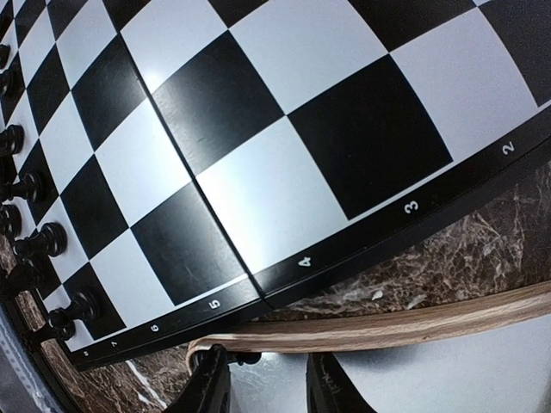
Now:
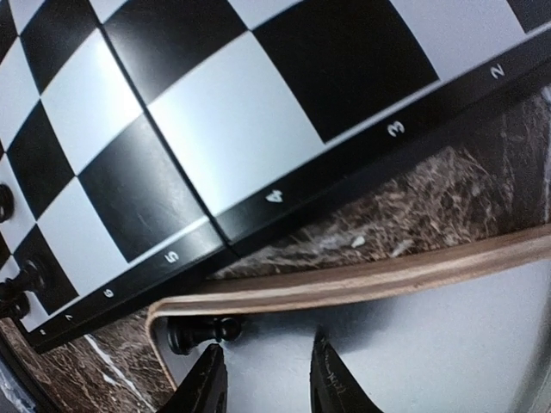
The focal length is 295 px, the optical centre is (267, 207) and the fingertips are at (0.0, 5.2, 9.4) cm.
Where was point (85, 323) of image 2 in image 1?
[129, 351]
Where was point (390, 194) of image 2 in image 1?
[407, 255]
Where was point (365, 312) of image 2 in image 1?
[381, 355]
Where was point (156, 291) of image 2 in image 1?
[198, 330]
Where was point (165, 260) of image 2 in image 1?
[209, 306]
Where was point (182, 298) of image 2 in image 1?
[220, 336]
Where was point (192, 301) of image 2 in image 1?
[229, 339]
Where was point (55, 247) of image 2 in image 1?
[106, 284]
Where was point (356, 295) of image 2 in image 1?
[372, 343]
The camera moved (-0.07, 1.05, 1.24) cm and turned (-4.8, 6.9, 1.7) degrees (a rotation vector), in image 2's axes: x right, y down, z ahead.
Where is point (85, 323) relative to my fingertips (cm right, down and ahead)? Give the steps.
Match in image 1: (129, 351)
Lens distortion: too large to triangulate
Depth ≈ 9.3 cm
Right of the camera ≈ -7.0 cm
Down from the camera ≈ 4.5 cm
Offset = (right, down, depth) - fingertips = (-7.0, 4.5, 9.3) - (0.0, 5.2, 9.4) = (-7.0, -0.7, -0.1) cm
Between the fingers? no
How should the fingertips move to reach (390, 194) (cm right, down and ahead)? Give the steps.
Match in image 1: (407, 255)
Lens distortion: too large to triangulate
Depth ≈ 7.9 cm
Right of the camera ≈ 3.5 cm
Down from the camera ≈ -0.4 cm
Offset = (right, down, depth) - fingertips = (3.5, -0.4, 7.9) - (0.0, 5.2, 9.4) = (3.5, -5.6, -1.5) cm
Between the fingers? no
